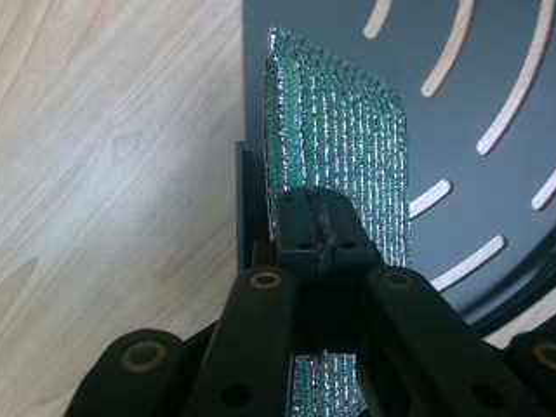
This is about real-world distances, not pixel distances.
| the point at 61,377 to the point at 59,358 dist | 1.0 cm. |
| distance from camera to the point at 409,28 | 18.5 cm. |
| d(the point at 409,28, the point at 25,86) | 19.1 cm. |
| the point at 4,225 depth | 18.7 cm. |
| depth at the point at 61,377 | 19.2 cm. |
